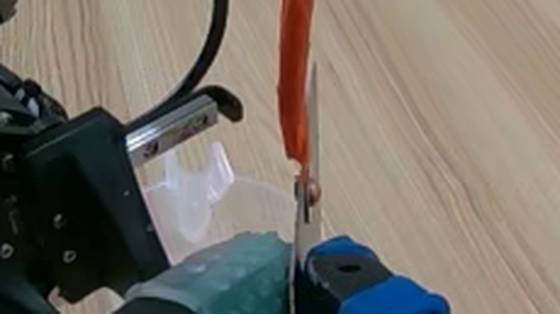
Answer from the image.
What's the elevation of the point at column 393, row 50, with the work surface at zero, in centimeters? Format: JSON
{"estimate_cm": 0.0}

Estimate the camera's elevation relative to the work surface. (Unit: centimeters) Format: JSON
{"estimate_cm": 36.4}

